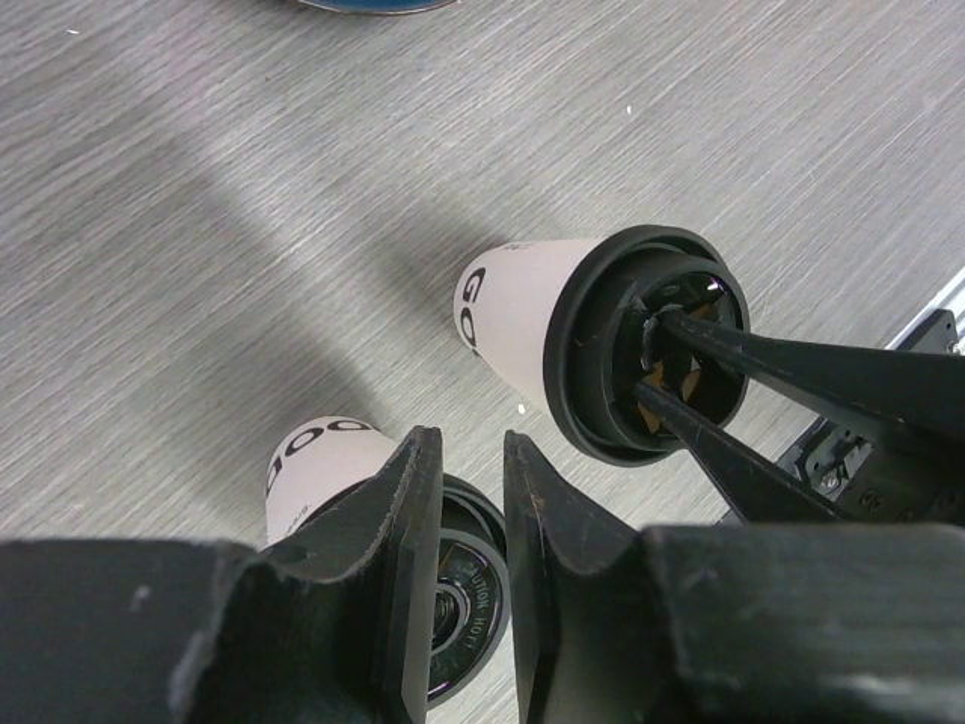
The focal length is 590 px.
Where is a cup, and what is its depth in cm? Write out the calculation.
Pixel: (554, 312)
Edges: (591, 238), (621, 464)
Size in pixels = √((621 - 591)² + (464 - 238)²) = 228 px
Physical size ≈ 8.2 cm
Distance from the camera = focal length × physical size / size in pixels = 590 × 8.2 / 228 = 21.2 cm
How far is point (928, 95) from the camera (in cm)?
43.2
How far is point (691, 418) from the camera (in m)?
0.180
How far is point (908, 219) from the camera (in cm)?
45.6
